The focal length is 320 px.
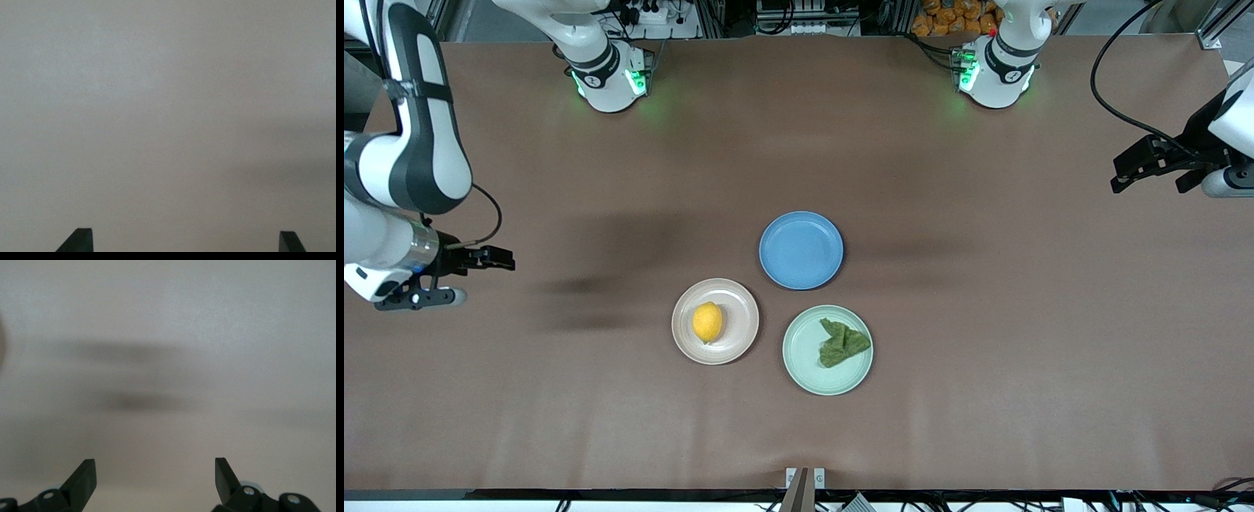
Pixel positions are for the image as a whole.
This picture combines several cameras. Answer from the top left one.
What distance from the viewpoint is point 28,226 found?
2.167 feet

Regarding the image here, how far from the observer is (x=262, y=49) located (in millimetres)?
577

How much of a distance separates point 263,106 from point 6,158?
508 millimetres

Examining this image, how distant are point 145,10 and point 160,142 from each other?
0.248 meters

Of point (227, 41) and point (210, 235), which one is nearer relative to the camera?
point (227, 41)

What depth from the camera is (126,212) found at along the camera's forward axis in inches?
25.07

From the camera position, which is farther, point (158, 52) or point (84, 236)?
point (158, 52)

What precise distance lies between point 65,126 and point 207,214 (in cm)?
32.3

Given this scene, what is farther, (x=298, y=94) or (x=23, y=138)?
(x=23, y=138)

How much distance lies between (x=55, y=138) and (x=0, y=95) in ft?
0.430

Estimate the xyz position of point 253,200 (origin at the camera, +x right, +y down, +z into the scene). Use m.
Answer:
(0.170, 0.147, 0.609)

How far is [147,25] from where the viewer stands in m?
0.595

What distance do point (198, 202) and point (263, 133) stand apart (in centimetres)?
18.7

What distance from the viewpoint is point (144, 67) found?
60.4cm

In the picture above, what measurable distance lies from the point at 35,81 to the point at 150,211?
1.089ft

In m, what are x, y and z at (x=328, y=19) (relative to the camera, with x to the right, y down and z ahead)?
(0.301, -0.201, 0.558)

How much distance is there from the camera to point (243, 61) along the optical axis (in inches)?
22.95

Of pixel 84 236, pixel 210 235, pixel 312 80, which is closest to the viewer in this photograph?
pixel 84 236

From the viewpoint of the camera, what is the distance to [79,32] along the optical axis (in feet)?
2.000

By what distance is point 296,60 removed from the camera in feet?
1.878

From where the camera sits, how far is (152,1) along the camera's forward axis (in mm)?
590

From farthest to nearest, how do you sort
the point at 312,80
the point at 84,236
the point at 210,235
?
the point at 210,235
the point at 312,80
the point at 84,236

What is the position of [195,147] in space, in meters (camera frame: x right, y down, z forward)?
(0.054, 0.041, 0.610)
